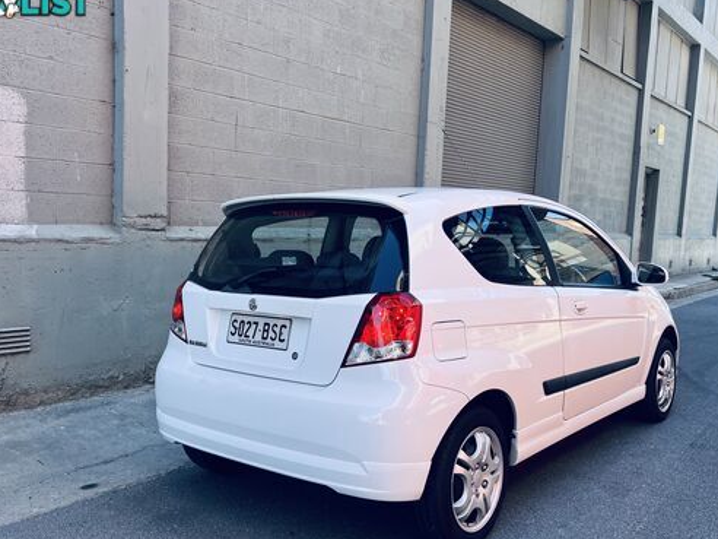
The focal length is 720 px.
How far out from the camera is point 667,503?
157 inches

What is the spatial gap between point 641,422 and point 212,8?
5004 millimetres

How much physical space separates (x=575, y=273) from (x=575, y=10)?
31.8 ft

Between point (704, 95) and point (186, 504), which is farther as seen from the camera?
point (704, 95)

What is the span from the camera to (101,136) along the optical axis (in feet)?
18.8

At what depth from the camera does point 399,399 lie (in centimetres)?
303

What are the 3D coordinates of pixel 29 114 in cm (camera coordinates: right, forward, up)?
(-237, 526, 111)

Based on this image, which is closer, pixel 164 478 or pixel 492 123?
pixel 164 478

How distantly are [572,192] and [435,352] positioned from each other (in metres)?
11.2

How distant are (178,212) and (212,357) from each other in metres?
3.06

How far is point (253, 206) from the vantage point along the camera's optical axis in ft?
12.8

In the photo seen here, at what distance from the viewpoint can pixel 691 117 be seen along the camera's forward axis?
19.6m

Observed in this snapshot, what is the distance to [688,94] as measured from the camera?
64.7 ft

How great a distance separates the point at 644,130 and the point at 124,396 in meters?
14.1

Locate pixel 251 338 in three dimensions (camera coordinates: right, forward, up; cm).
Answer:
(-51, 343, -33)

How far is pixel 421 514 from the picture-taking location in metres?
3.26

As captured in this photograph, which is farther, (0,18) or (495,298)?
(0,18)

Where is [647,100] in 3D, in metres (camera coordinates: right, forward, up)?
(6.55, 16.42, 3.84)

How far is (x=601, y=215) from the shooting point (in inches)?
589

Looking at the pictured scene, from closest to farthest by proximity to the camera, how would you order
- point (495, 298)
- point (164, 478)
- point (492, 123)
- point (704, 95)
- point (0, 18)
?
point (495, 298) → point (164, 478) → point (0, 18) → point (492, 123) → point (704, 95)

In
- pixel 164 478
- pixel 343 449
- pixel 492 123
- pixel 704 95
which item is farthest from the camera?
pixel 704 95

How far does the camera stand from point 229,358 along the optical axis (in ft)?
11.5

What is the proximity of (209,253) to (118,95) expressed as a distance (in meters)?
2.46
